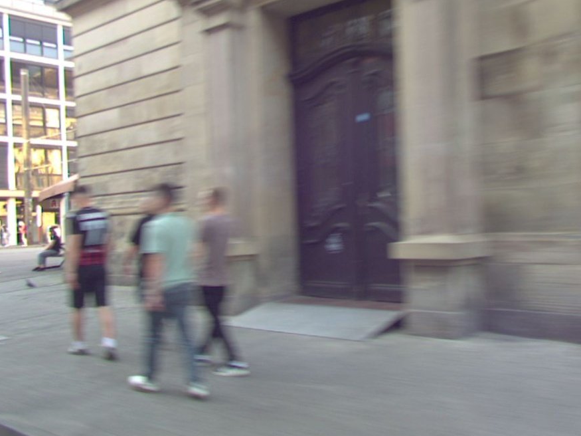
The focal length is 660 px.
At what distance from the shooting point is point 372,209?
8.39 m

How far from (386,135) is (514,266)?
2.48 m

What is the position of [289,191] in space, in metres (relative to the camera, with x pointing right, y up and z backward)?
(0.00, 0.36, -9.27)

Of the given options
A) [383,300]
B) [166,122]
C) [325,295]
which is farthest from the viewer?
[166,122]

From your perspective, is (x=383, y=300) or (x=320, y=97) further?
(x=320, y=97)

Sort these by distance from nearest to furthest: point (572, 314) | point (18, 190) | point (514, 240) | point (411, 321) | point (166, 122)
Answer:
1. point (572, 314)
2. point (514, 240)
3. point (411, 321)
4. point (166, 122)
5. point (18, 190)

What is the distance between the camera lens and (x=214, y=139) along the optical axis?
10003mm

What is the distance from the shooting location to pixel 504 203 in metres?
6.75

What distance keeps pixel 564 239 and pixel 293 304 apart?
377 centimetres

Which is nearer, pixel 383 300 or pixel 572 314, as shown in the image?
pixel 572 314

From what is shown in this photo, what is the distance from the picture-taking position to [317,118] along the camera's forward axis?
912cm

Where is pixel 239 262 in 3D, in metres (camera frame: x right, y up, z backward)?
(-0.45, -0.39, -6.03)

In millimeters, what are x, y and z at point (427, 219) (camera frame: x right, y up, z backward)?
(1444, -18, -6816)

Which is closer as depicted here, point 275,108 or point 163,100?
point 275,108

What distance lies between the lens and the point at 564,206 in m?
6.27

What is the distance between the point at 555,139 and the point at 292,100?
4040 millimetres

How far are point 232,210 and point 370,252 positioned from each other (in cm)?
288

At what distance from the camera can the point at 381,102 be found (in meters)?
8.29

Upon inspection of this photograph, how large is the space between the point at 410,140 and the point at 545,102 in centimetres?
149

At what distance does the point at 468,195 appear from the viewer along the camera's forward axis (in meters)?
6.72

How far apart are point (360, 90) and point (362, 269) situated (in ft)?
7.38

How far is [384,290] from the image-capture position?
826 cm

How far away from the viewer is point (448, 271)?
6.56 meters
